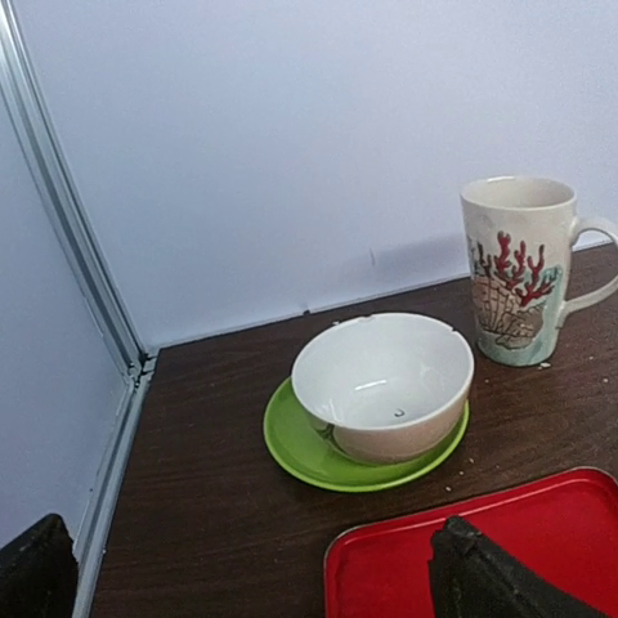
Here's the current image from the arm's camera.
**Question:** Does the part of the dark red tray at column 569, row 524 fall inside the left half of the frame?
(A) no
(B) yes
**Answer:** (A)

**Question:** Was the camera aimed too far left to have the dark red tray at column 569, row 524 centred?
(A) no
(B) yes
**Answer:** (B)

